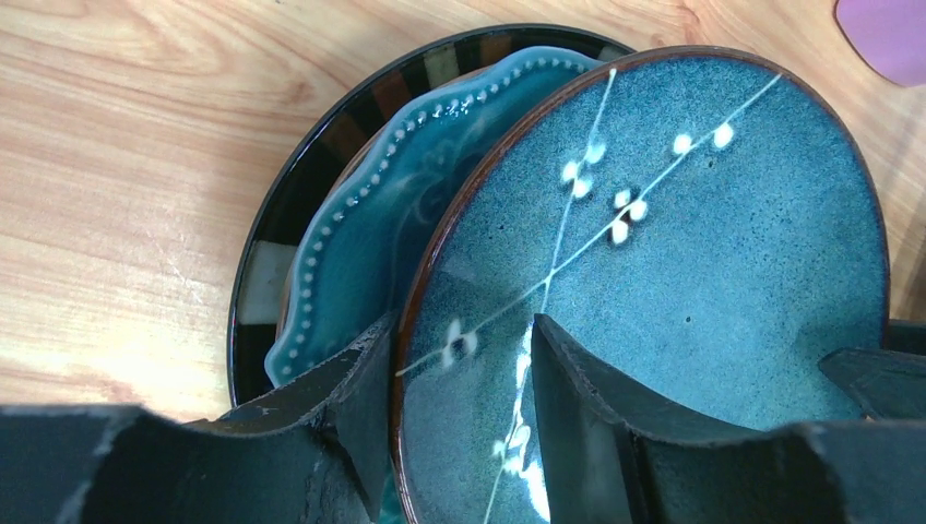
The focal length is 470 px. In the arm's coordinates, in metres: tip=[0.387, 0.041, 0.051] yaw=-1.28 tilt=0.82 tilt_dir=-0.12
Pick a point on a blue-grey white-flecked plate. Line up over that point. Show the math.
Blue-grey white-flecked plate: at (664, 217)
Spot straight below the gripper: (467, 321)
Offset right in the image: about 0.065 m
Offset up in the image: about 0.033 m
Image right, in the arm's axes = (cos(yaw), sin(yaw)) = (cos(-1.28), sin(-1.28)) = (0.287, -0.958)
Image up, in the arm's axes = (-sin(yaw), cos(yaw)) = (0.958, 0.287)
Move = offset right * image right + offset up * image up = 0.065 * (0.287, -0.958) + 0.033 * (0.958, 0.287) = (0.050, -0.053) m
Goal = tip + move = (0.387, 0.041) + (0.050, -0.053) = (0.437, -0.012) m
Length of the move = sqrt(0.050^2 + (-0.053)^2) = 0.073 m
Lined up to begin with (within 0.02 m)? 0.073 >= 0.02, so no
